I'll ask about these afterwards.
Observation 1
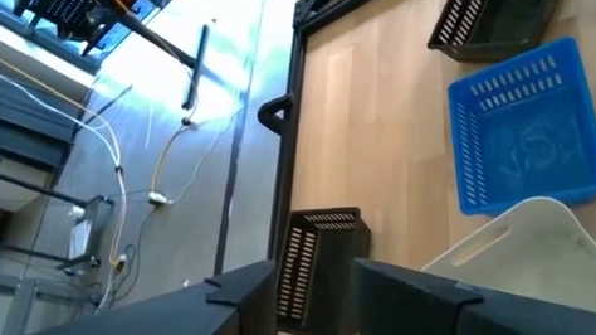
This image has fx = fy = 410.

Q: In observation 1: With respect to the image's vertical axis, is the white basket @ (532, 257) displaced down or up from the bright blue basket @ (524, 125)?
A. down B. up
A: A
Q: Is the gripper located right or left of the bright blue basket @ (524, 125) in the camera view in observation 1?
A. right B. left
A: B
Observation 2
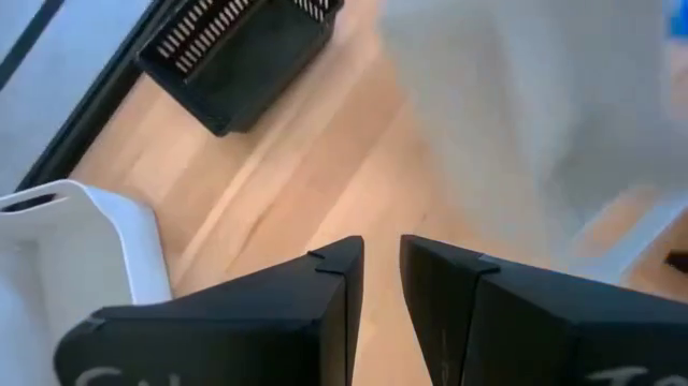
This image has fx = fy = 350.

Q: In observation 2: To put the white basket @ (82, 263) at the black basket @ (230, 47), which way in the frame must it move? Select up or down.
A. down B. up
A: B
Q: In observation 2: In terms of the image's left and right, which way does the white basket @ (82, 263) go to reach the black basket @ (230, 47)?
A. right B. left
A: A
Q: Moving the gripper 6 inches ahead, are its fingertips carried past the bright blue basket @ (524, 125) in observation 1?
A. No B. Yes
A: A
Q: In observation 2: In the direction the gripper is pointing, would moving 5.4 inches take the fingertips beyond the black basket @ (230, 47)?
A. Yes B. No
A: B
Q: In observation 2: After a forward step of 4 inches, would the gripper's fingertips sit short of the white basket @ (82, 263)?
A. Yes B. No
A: A
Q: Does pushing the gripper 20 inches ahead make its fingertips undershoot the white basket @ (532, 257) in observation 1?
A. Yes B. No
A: B
